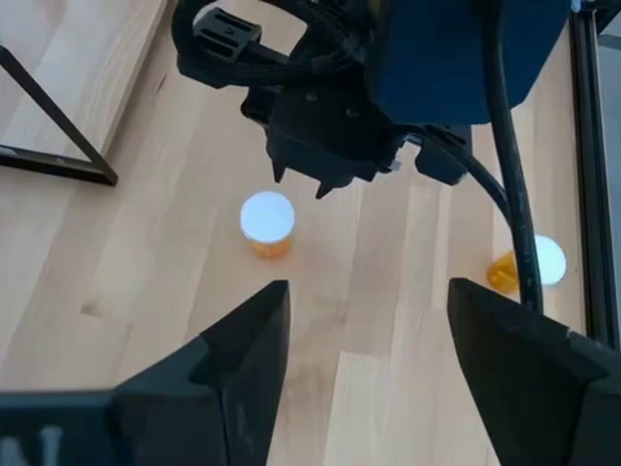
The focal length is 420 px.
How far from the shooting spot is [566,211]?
44.5 cm

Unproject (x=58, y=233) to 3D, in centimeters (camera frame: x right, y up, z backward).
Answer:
(-23.7, 0.0, -40.3)

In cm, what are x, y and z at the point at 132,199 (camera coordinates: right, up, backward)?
(-17.5, 3.3, -41.9)

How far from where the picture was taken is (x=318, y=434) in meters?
0.358

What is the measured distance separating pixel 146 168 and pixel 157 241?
80 millimetres

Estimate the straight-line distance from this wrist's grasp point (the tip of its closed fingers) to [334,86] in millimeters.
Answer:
124

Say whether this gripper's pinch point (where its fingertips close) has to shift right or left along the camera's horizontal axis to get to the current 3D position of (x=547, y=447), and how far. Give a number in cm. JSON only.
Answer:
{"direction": "right", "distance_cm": 2.2}

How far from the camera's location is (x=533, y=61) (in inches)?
5.21

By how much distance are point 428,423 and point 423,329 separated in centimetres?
8.3

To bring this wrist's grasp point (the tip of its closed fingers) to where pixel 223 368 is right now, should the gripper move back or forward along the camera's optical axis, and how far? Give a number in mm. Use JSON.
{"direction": "back", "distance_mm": 45}

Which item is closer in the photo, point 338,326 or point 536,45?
point 536,45

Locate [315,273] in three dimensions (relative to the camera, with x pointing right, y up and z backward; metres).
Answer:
(0.005, -0.039, -0.405)

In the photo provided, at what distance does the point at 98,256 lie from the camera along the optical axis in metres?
0.398

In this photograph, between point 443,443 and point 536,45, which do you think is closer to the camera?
point 536,45

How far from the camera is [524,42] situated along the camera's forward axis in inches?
5.01

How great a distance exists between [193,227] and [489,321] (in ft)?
1.199

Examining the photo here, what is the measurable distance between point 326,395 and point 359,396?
29mm

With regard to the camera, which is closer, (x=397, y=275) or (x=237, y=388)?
(x=237, y=388)

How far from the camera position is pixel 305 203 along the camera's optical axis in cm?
42.8

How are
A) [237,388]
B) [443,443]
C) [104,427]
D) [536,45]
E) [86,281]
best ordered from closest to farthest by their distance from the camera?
[104,427]
[237,388]
[536,45]
[443,443]
[86,281]

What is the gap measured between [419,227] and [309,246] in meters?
0.117

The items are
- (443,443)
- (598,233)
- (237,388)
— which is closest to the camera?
(237,388)

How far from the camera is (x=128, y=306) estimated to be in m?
0.384

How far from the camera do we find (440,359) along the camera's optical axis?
0.385 metres

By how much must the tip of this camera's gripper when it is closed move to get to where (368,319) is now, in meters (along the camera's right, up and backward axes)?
(0.039, -0.064, -0.285)

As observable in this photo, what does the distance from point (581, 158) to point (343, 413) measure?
393 millimetres

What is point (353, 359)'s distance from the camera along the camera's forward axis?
1.249ft
